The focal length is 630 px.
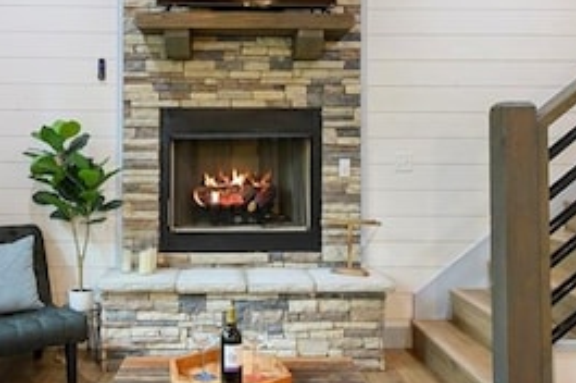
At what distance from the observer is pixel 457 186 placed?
437 centimetres

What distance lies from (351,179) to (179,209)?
1167 millimetres

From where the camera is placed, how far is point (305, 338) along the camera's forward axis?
149 inches

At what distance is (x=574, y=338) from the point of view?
10.7ft

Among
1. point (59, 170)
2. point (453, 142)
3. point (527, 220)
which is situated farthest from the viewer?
point (453, 142)

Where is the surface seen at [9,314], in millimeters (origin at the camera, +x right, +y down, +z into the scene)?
(-1545, 673, 3384)

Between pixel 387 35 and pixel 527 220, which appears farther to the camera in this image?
pixel 387 35

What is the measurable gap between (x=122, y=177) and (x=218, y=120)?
732 mm

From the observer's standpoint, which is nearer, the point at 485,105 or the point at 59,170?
the point at 59,170

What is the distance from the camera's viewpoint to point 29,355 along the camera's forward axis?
3.83 meters

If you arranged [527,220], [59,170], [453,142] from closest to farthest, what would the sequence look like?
1. [527,220]
2. [59,170]
3. [453,142]

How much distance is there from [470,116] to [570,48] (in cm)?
81

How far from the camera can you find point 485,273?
4383 millimetres

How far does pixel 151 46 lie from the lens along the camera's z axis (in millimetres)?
4036

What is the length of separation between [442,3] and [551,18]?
0.74 meters

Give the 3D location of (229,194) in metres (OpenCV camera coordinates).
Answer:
(-0.42, 0.01, 4.32)

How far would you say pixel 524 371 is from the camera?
9.51ft

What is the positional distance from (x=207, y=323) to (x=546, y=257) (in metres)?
1.85

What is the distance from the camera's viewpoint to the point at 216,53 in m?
4.10

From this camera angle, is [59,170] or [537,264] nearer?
[537,264]

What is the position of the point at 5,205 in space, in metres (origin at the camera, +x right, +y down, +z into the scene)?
(-1.85, 0.09, 3.95)

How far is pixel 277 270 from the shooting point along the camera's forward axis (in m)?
4.05

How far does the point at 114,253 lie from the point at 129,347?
69cm
